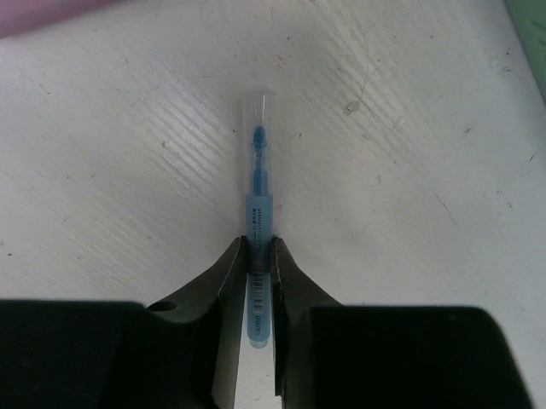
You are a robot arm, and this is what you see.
closer to camera: the blue pen at <257, 192> or the point at <387, 338>? Answer: the point at <387, 338>
Check if the point at <401, 180> is closer to camera than the point at <121, 31>. Answer: no
Tell me by how much the point at <136, 267> is farther from the camera than the point at <261, 28>. Answer: ~4.0 cm
Say how far the blue pen at <257, 192> is from the point at <136, 267>. Answer: ~6.9 cm
If you measured straight from the point at <121, 31> to the point at <387, 338> with a ruler, what would you get? Answer: ~12.8 cm
Let me know the depth of the point at <350, 43>. Answer: ~11.6 cm
Is the point at <34, 99> in excess of 30 cm from the lens? Answer: no
